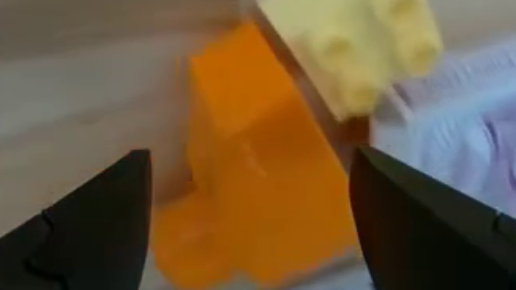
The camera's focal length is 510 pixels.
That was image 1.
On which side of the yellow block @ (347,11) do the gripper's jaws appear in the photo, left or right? left
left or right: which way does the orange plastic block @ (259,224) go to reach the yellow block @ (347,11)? right
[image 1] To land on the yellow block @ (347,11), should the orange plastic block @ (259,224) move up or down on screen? up
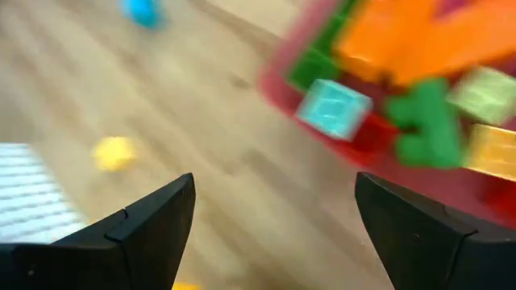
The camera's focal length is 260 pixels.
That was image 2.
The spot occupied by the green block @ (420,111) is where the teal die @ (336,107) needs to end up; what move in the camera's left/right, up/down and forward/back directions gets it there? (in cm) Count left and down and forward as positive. (-6.0, 0.2, 0.3)
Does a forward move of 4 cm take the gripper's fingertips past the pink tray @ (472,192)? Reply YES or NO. NO
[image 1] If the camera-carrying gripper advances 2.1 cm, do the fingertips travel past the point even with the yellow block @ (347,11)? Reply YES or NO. YES
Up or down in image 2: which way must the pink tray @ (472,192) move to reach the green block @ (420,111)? up
